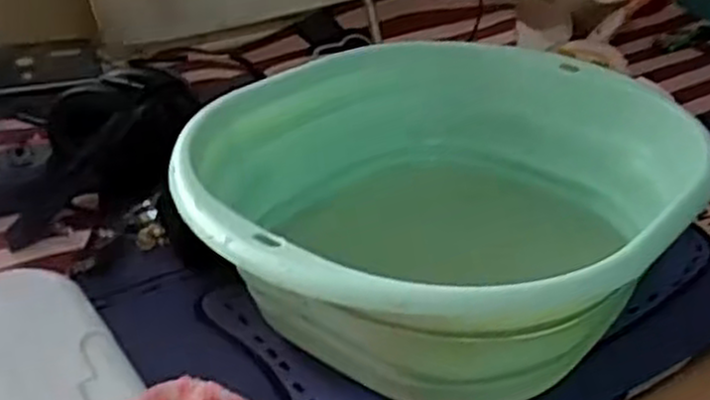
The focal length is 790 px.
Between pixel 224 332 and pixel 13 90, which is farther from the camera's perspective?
pixel 13 90

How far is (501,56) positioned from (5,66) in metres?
0.512

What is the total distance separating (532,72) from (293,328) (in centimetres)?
28.2

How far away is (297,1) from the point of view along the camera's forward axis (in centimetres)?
85.9

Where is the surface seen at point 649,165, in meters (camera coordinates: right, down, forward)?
(0.209, -0.025, 0.545)

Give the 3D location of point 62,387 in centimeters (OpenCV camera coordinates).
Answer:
(-17.1, 11.1, 48.8)

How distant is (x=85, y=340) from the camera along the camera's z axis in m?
0.510

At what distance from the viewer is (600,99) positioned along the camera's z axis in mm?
580

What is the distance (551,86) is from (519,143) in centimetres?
5.6

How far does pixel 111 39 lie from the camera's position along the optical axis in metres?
0.832

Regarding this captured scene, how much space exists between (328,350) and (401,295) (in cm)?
11.8

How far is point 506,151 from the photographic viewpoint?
65.4cm

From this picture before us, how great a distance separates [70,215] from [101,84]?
119mm

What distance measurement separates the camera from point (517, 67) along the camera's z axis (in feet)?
2.070

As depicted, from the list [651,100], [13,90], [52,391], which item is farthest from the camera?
[13,90]

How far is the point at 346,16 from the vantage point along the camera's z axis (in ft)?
3.229

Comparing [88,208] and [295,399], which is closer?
[295,399]

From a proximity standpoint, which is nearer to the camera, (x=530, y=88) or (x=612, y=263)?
(x=612, y=263)

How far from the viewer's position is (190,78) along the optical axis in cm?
78.8

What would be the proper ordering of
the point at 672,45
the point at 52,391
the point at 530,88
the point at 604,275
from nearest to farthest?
the point at 604,275 < the point at 52,391 < the point at 530,88 < the point at 672,45

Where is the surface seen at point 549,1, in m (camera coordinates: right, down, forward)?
(0.233, -0.237, 0.930)

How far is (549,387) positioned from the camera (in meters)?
0.464

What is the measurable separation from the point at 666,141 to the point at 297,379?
0.292 m
